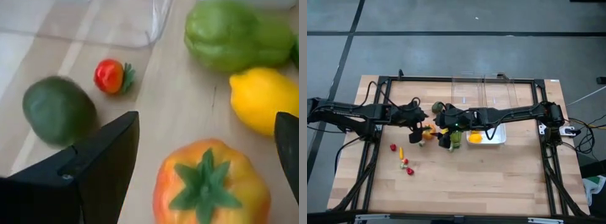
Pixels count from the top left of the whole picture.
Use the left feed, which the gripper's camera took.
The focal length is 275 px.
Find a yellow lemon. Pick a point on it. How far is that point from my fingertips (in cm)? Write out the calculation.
Where the fingertips would meet: pixel (210, 122), depth ~ 11.0 cm
Yellow lemon: pixel (268, 99), depth ~ 21.4 cm
Forward = object depth - fingertip depth = 21.4 - 11.0 = 10.4 cm
Right of the fingertips ~ 5.5 cm
Down from the fingertips ~ 0.0 cm
Straight-line distance = sqrt(forward**2 + right**2 + down**2) = sqrt(10.4**2 + 5.5**2 + 0.0**2) = 11.8 cm
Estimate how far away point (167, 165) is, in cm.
18.9
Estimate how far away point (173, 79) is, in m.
0.277
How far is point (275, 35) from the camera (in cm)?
24.6
